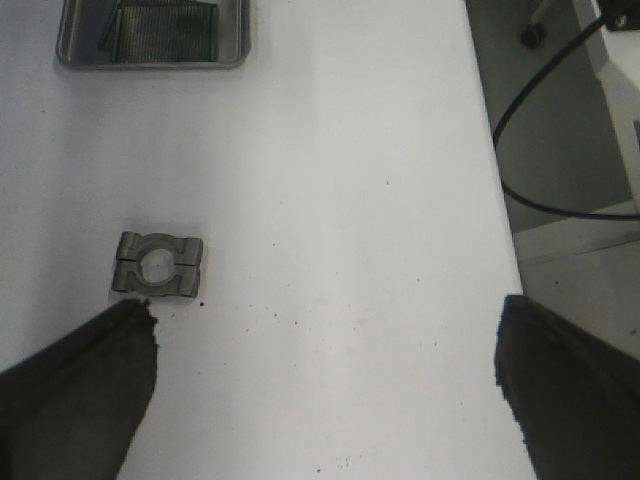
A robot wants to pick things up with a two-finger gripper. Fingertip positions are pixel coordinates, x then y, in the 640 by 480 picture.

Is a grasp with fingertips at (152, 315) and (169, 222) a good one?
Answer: Yes

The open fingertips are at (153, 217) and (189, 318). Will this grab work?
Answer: Yes

